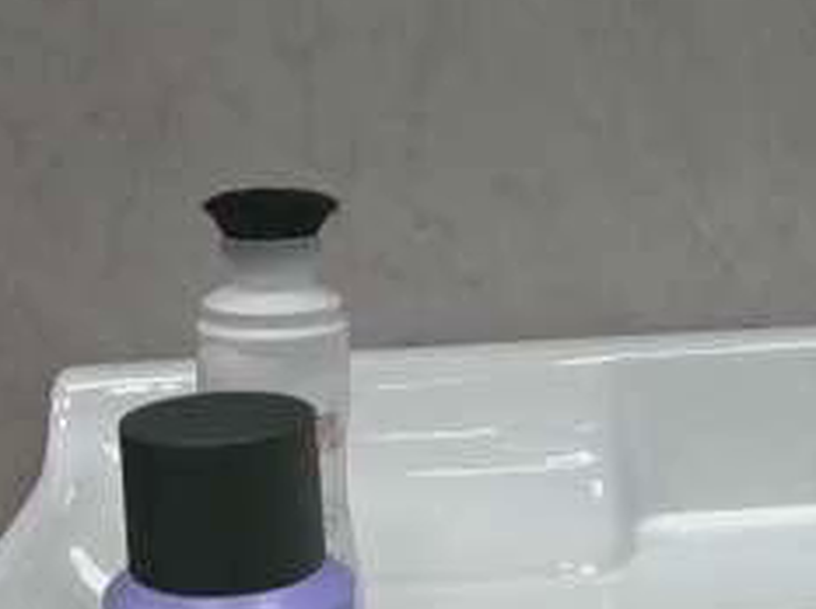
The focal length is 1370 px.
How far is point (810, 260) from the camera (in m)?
0.525
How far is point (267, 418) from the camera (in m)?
0.220
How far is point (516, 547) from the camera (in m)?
0.477
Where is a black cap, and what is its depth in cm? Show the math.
Pixel: (218, 463)
Opposite edges: (123, 501), (316, 486)
Size in the image = √((316 - 123)² + (501 - 486)²) = 194 px
True size ≈ 3.0 cm
Distance = focal length · true size / size in the image = 1370 · 3.0 / 194 = 21.2 cm
